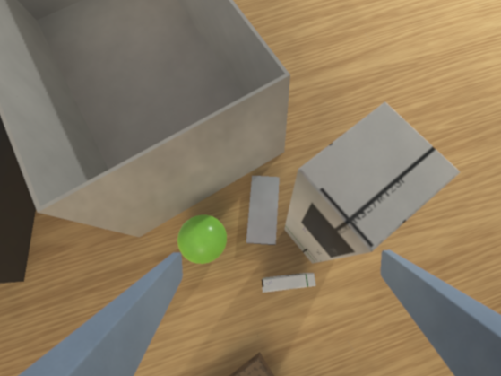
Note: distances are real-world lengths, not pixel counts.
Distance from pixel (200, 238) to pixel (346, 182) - 161 mm
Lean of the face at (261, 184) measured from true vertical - 90 deg
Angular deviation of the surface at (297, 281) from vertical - 89 deg
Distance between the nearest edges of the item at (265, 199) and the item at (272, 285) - 29 mm
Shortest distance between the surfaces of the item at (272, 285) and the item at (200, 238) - 44 mm
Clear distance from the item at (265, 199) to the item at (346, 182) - 8 mm
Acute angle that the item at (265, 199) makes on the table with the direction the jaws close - 86 deg
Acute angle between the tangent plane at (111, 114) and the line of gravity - 90 deg
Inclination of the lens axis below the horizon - 73 deg
